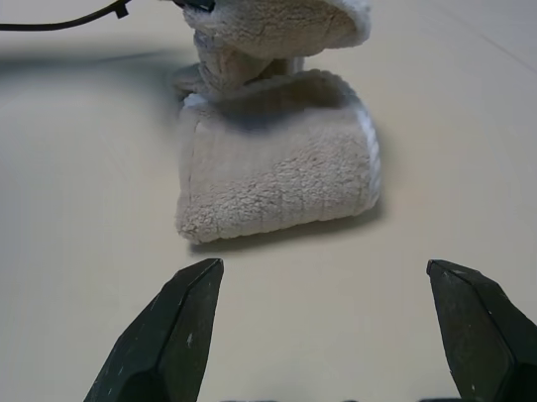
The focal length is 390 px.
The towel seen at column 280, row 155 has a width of 130 mm.
